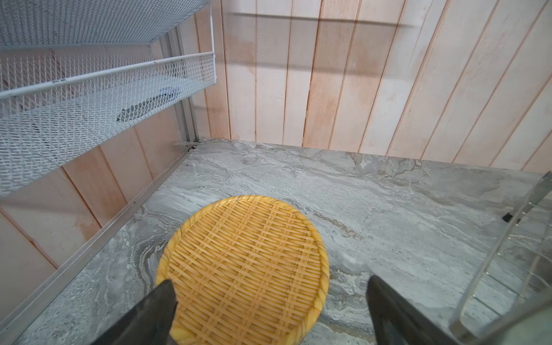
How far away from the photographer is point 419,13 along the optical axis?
335 millimetres

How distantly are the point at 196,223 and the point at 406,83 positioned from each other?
457 millimetres

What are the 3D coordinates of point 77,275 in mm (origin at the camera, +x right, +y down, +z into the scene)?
(-213, 100, 213)

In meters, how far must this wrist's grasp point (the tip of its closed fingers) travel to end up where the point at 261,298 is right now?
0.110

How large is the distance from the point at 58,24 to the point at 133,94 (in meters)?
0.098

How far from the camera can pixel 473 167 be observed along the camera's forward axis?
41.4cm

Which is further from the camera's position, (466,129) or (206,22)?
(466,129)

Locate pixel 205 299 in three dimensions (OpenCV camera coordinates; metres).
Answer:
(-0.062, 0.107, 0.184)

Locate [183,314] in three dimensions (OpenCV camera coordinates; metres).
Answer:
(-0.075, 0.111, 0.168)

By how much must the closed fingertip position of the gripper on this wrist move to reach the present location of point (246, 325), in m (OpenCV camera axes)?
(-0.019, 0.068, 0.072)

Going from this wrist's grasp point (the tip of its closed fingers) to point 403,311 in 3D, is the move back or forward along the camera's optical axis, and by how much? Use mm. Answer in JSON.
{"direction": "back", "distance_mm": 25}

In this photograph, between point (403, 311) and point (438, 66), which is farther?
point (438, 66)

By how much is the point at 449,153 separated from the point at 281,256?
1.552 ft

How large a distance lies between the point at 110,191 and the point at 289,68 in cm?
39.2

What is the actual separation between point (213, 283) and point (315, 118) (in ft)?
1.241

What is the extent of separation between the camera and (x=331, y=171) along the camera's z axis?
1.255 feet

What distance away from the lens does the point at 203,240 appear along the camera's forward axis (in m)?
0.234

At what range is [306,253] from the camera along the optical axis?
8.71 inches

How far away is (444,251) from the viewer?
0.817ft

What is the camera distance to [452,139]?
425 mm

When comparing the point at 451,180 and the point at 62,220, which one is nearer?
the point at 62,220

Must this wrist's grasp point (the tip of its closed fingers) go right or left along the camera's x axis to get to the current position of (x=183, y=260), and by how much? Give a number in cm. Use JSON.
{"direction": "left", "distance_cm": 9.3}

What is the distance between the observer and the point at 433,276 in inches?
8.77

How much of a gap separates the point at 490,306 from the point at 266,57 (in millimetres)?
475

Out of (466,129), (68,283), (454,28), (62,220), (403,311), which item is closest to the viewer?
(403,311)

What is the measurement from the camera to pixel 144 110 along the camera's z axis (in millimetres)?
219

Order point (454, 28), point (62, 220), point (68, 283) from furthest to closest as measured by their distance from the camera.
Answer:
point (454, 28), point (62, 220), point (68, 283)
